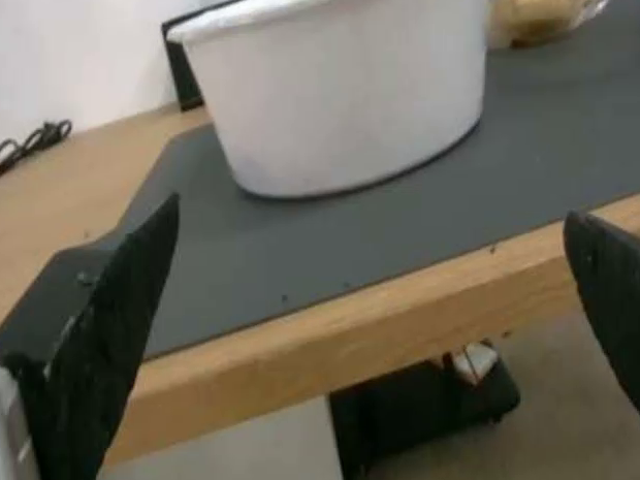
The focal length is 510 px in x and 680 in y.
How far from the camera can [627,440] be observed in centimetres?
107.4

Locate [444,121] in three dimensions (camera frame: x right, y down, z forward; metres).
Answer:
(0.075, -0.054, 0.300)

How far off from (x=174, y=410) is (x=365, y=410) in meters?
1.096

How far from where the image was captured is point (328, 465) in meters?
1.089

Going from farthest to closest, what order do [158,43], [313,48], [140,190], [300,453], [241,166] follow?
[300,453] → [158,43] → [140,190] → [241,166] → [313,48]

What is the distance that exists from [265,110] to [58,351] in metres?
0.220

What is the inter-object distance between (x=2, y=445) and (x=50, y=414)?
1.1cm

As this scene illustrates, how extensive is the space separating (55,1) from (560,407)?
1213 mm

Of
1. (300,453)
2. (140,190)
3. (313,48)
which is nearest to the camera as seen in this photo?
(313,48)

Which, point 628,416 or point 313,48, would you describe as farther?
point 628,416

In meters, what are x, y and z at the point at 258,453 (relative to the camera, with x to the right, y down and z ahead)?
(-0.130, 0.342, 1.081)

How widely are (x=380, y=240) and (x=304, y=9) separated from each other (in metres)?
0.096

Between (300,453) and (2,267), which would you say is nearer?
(2,267)

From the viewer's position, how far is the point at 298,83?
0.892ft

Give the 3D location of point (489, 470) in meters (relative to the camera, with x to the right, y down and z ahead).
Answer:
(0.379, 0.384, 1.109)

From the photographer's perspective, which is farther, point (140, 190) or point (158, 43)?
point (158, 43)

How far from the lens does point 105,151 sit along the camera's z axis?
642 mm

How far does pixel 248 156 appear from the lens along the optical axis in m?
0.315

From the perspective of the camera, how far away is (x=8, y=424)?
0.231 feet

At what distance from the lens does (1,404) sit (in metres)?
0.071

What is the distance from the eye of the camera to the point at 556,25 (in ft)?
1.535

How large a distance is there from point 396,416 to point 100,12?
911 millimetres

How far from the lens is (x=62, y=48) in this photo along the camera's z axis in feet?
2.603
